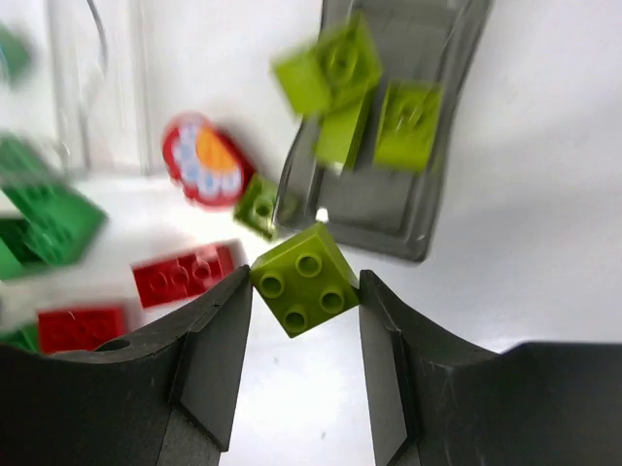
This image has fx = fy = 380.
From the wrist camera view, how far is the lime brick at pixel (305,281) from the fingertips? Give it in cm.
1.1 cm
